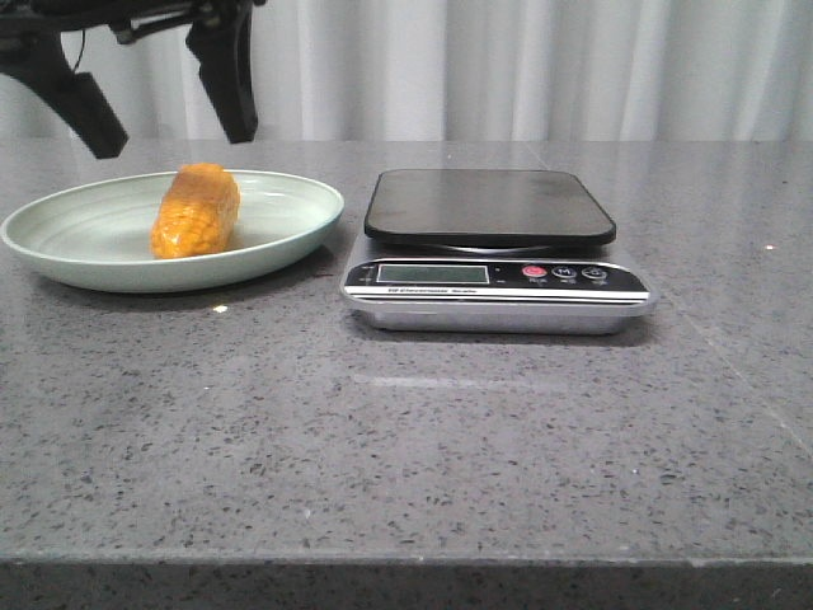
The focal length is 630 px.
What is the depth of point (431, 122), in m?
0.752
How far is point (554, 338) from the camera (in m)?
0.289
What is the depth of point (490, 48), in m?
0.791
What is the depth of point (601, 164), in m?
0.832
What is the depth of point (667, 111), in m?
0.818
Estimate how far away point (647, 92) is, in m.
0.738
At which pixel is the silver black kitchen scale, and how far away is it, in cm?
(471, 244), 32.3 cm
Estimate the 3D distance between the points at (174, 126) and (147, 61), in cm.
8.4
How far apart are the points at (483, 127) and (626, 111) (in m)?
0.179
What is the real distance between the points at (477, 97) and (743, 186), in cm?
35.3
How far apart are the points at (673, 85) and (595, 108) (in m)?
0.104
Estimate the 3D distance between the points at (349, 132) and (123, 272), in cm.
55.6
